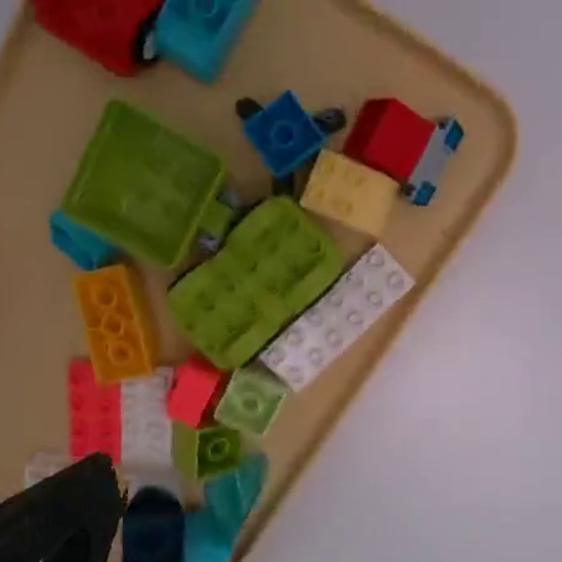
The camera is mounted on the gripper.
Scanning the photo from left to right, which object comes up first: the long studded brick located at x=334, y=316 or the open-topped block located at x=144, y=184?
the open-topped block
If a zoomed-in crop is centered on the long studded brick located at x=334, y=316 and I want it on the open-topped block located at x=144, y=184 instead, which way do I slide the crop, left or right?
left
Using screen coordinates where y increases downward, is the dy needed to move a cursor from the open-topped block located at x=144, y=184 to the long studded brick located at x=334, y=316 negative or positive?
positive
